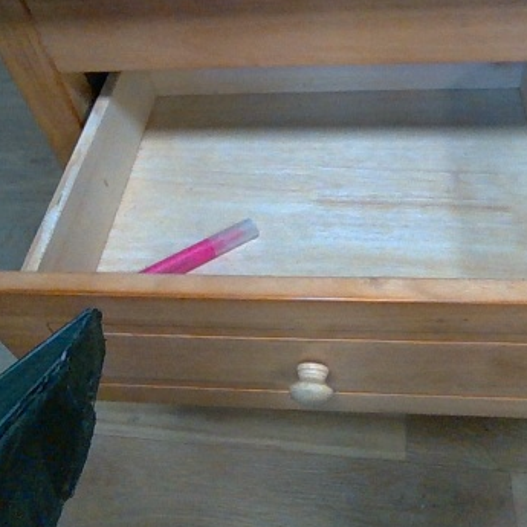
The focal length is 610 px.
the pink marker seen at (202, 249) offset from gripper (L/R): left 73 mm
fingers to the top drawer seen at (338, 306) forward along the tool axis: 148 mm
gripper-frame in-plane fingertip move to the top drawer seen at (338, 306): right 13 mm, down 125 mm
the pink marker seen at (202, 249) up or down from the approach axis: down
